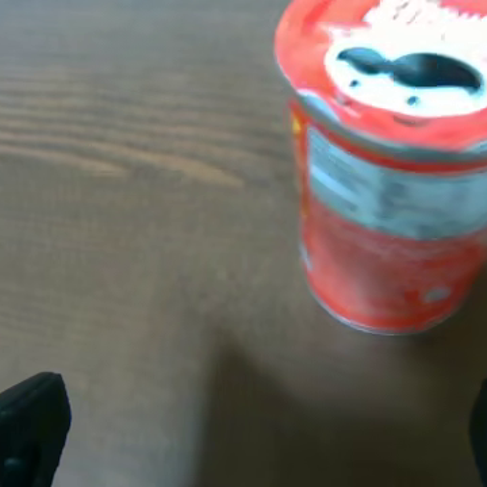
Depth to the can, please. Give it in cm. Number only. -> 9.3
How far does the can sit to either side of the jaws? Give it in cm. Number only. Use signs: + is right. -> +3.9
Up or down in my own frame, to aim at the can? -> up
